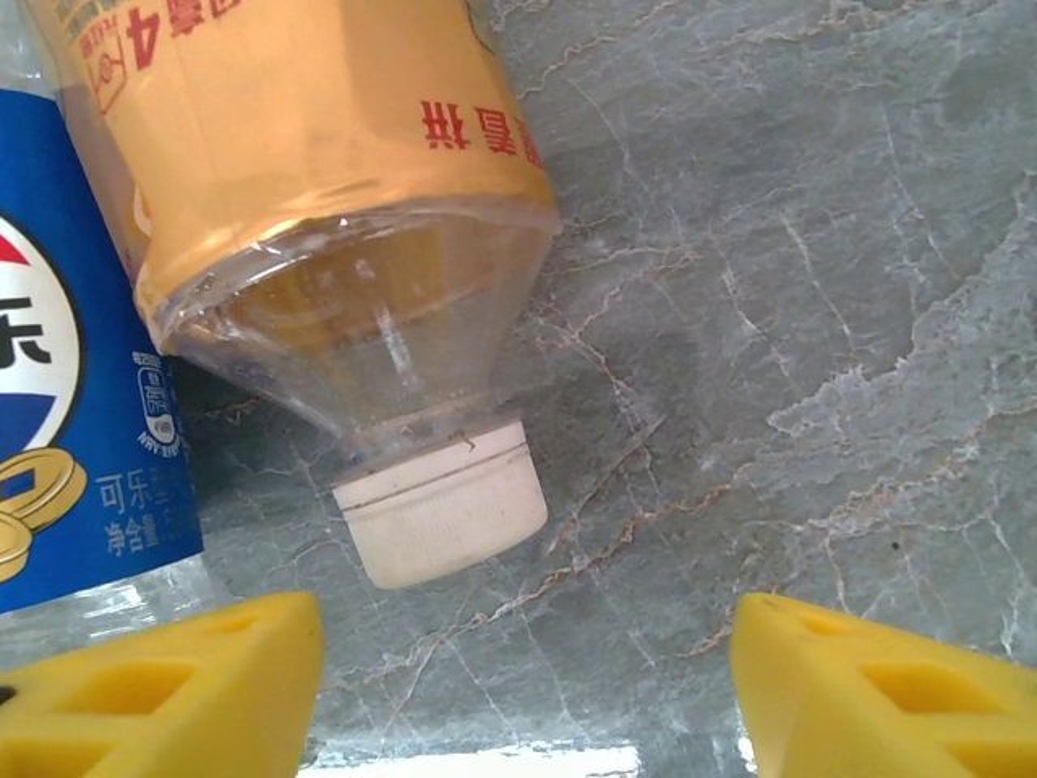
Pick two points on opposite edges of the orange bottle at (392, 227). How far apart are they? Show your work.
True span ≈ 5.7 cm
Edges: (147, 322), (543, 170)
Span in pixels = √((543 − 147)² + (322 − 170)²) = 424 px
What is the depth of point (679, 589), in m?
0.125
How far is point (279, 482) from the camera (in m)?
0.138
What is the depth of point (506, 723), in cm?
13.0
